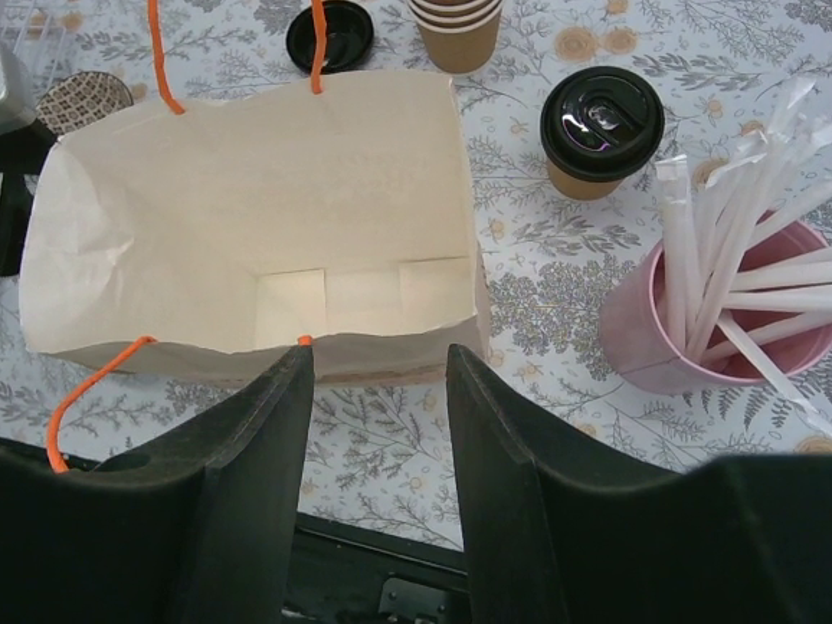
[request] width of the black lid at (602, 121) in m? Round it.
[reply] 0.09
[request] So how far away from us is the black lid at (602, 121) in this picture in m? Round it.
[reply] 0.41
